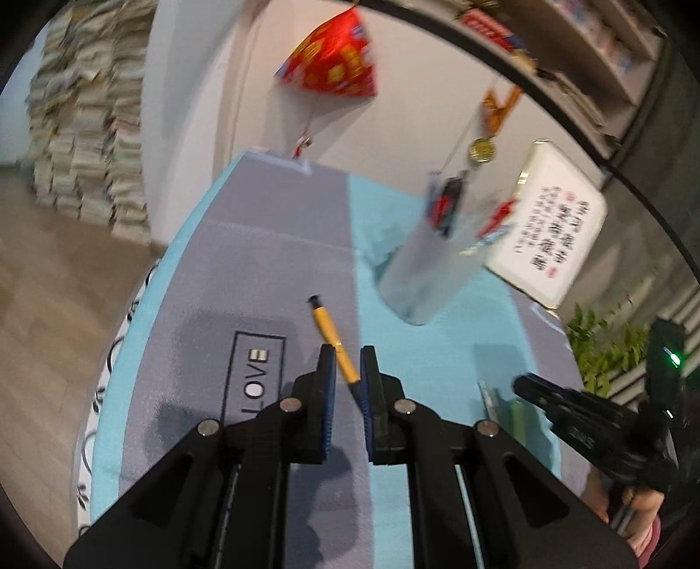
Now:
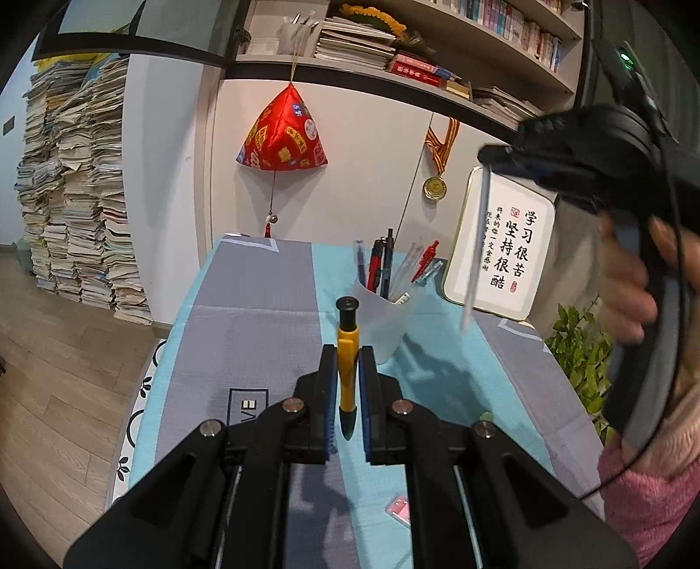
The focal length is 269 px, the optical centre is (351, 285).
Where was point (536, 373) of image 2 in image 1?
[558, 368]
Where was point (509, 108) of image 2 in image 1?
[569, 96]
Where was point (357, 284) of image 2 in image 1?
[420, 222]
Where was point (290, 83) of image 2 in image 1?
[353, 6]
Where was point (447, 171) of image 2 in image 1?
[499, 137]
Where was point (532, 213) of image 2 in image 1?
[585, 204]
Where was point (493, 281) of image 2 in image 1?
[534, 261]
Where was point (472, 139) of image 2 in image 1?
[531, 113]
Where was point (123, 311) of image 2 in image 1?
[121, 229]
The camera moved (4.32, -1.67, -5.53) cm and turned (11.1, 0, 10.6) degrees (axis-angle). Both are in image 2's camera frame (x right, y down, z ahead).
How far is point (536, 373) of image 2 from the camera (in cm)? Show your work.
In image 1: (558, 368)
Lens distortion: too large to triangulate
Depth ≈ 33.1 cm
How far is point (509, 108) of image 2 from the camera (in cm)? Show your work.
In image 1: (569, 96)
Lens distortion: too large to triangulate
Depth ≈ 63.0 cm
